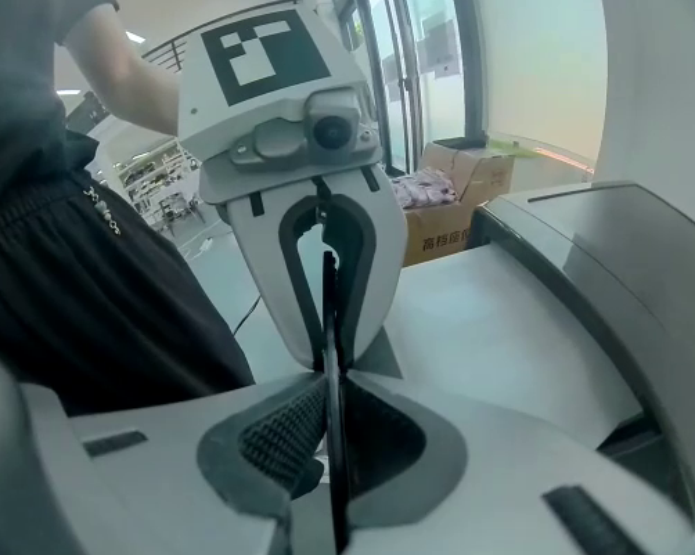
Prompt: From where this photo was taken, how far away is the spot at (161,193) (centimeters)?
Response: roughly 245.0 centimeters

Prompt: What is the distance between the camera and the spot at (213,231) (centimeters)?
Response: roughly 234.5 centimeters

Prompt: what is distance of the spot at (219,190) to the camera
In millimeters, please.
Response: roughly 110 millimeters

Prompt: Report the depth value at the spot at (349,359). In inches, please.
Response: roughly 4.8 inches

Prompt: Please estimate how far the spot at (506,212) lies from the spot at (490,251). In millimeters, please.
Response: roughly 37 millimeters

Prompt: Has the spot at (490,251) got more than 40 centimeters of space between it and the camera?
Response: no

